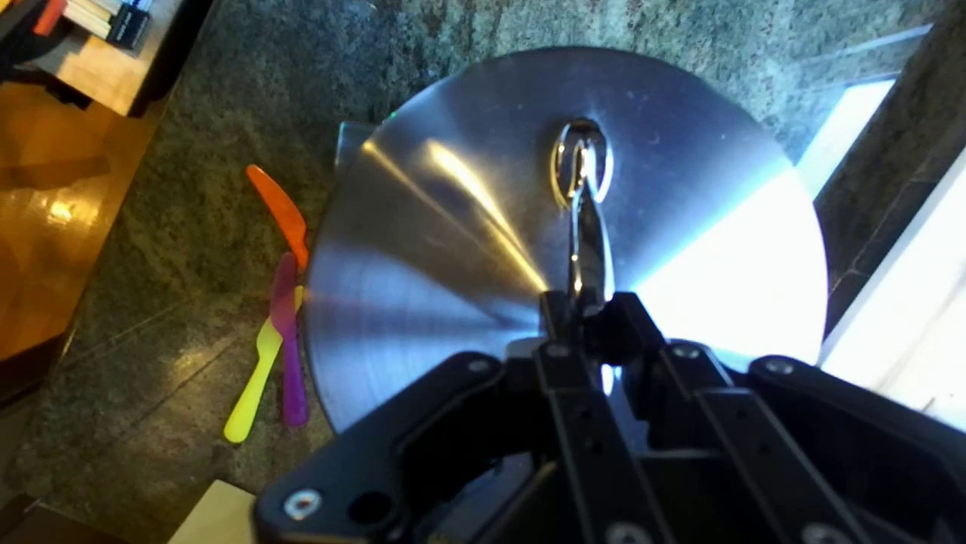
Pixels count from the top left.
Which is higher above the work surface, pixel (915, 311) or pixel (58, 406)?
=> Pixel (915, 311) is higher.
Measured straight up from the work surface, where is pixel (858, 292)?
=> Its height is 0.9 in.
